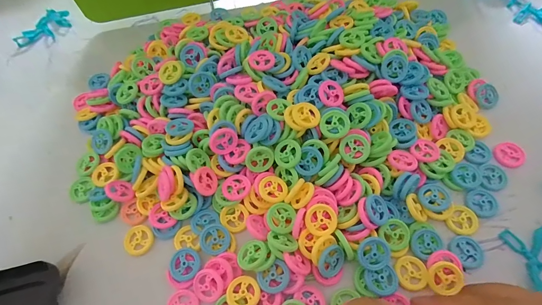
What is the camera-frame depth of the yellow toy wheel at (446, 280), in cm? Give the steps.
Opposite edges: (427, 278), (464, 278)
Actual span across the view: about 3.3 cm
Apparent span = 464 - 427 = 37 px
Focal length: about 290 px
Distance = focal length * actual span / apparent span = 290 * 3.3 / 37 = 25.9 cm
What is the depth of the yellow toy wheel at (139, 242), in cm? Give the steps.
Opposite edges: (139, 225), (139, 256)
Actual span across the view: about 3.2 cm
Apparent span = 256 - 225 = 31 px
Distance = focal length * actual span / apparent span = 290 * 3.2 / 31 = 29.9 cm
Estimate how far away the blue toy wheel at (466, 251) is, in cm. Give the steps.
Opposite edges: (455, 236), (480, 267)
Actual span across the view: about 3.7 cm
Apparent span = sqrt((480 - 455)^2 + (267 - 236)^2) = 40 px
Distance = focal length * actual span / apparent span = 290 * 3.7 / 40 = 26.8 cm
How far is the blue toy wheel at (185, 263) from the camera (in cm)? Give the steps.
Opposite edges: (184, 248), (184, 282)
Actual span across the view: about 3.3 cm
Apparent span = 282 - 248 = 34 px
Distance = focal length * actual span / apparent span = 290 * 3.3 / 34 = 28.1 cm
